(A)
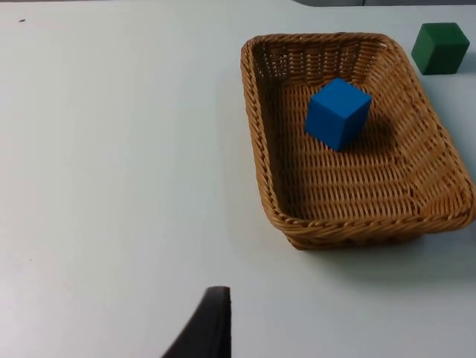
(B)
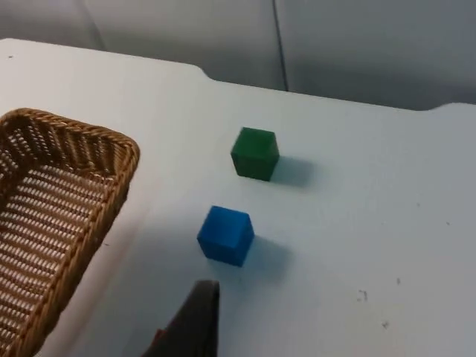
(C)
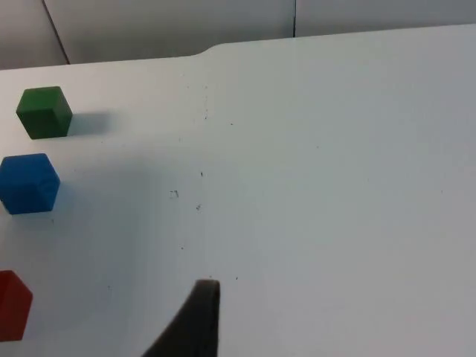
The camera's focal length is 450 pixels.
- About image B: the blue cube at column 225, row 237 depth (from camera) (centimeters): 54.3
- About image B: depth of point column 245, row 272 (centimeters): 57.0
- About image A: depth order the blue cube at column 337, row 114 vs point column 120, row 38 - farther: point column 120, row 38
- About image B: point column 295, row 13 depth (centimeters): 70.3
